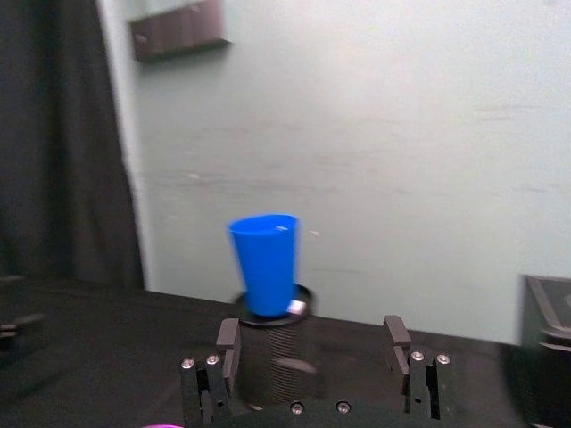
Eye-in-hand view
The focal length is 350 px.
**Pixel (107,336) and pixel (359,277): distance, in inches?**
20.2

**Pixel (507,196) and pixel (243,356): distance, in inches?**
22.4

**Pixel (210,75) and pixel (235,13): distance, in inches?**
5.7

